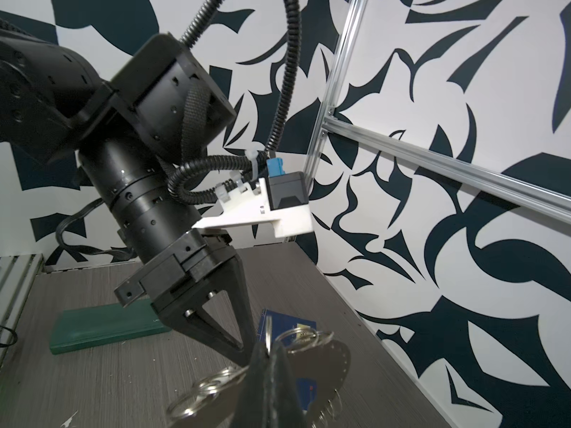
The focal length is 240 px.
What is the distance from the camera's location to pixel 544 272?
1.331 ft

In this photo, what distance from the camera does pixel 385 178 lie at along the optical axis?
62.2 cm

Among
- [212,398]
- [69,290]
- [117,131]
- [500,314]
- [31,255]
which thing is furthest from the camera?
[31,255]

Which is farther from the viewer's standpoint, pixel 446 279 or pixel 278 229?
pixel 446 279

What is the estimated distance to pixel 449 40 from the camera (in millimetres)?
493

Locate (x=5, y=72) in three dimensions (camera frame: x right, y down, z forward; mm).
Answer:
(-167, -79, 131)

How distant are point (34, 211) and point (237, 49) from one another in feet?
1.920

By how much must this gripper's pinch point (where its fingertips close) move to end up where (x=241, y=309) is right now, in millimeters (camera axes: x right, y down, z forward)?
(-26, 16, 86)

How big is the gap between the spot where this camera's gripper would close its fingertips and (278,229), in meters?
0.099

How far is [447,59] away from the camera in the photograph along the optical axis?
49.8 cm

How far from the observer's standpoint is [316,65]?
68.8 centimetres

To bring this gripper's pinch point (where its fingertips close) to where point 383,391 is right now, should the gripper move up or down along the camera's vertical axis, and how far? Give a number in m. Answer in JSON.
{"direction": "down", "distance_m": 0.285}

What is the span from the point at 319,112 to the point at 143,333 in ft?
2.326

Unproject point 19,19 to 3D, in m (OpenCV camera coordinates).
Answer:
(-0.452, -0.311, 0.379)

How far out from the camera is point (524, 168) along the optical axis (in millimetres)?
417

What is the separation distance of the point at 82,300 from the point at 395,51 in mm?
871

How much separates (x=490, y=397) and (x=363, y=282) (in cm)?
30.4

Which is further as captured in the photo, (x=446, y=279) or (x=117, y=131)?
(x=446, y=279)

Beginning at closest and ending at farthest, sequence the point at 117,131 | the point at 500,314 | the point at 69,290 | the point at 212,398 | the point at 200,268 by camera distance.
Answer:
the point at 212,398 → the point at 200,268 → the point at 117,131 → the point at 500,314 → the point at 69,290

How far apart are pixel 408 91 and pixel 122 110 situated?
59.1cm

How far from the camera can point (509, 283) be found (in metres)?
0.439

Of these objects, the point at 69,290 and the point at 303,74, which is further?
the point at 303,74

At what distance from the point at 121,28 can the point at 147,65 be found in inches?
17.46

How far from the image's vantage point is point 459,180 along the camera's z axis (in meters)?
0.462

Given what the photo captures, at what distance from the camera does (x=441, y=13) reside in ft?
1.648

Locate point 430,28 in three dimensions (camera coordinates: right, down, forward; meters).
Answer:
(0.296, -0.358, 0.520)

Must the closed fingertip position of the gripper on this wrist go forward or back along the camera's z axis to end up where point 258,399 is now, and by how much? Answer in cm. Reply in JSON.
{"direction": "back", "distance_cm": 2.7}
